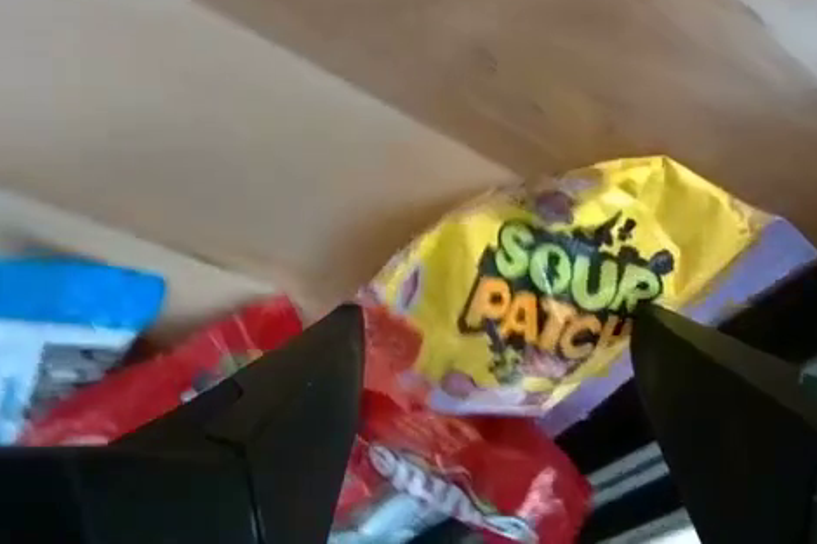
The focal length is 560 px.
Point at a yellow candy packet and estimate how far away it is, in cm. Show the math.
Pixel: (517, 285)
Endpoints: (414, 378), (683, 169)
Size in the image = sqrt((683 - 414)**2 + (378 - 169)**2) = 341 px
True size ~ 7.0 cm
Distance = focal length * true size / size in the image = 560 * 7.0 / 341 = 11.5 cm
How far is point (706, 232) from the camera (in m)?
0.109
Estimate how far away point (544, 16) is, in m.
0.081
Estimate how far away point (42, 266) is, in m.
0.106
